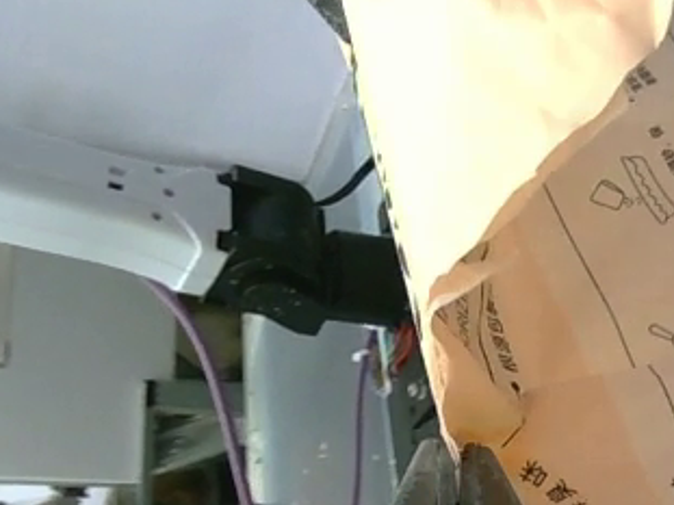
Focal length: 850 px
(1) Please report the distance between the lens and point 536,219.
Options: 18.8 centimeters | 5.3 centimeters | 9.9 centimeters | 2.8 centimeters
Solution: 18.8 centimeters
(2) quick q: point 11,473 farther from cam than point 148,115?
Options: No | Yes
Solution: Yes
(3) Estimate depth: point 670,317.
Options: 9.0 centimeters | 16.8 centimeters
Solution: 16.8 centimeters
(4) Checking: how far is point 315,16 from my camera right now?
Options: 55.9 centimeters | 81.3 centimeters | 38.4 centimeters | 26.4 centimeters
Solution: 81.3 centimeters
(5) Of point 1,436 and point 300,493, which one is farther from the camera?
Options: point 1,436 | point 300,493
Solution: point 1,436
